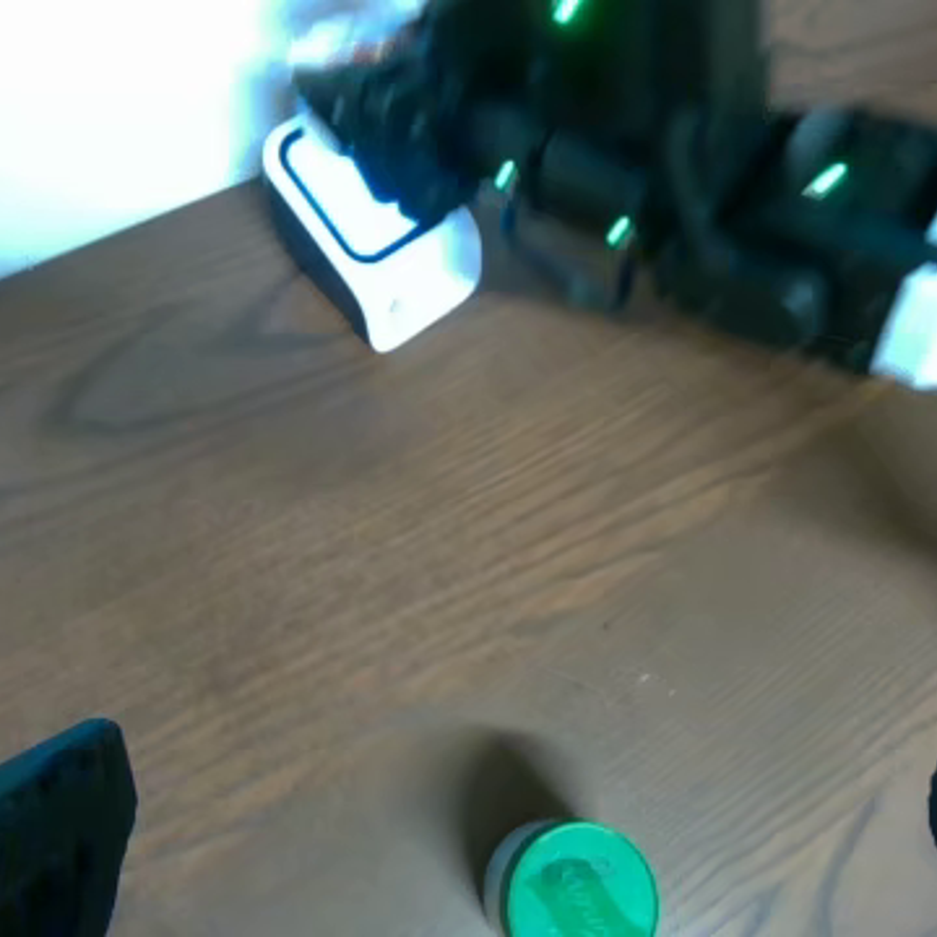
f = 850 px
In your own frame, how far and which ways do you need to move to touch the green-lidded jar at pixel (568,873)? right: 1.8 centimetres, then down: 23.9 centimetres, then forward: 17.5 centimetres
